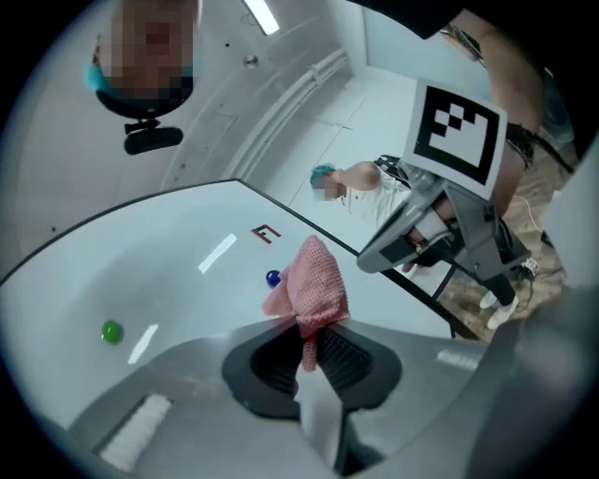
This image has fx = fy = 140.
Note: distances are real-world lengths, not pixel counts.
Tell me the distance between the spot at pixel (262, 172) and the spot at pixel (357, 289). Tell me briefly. 211.4 centimetres
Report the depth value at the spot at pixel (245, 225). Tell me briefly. 30.4 centimetres from the camera.
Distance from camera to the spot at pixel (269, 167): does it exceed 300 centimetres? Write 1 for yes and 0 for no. 0
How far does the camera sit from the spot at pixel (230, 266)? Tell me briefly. Close to 21.4 centimetres.
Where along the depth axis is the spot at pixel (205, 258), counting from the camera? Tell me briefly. Depth: 20.6 centimetres.
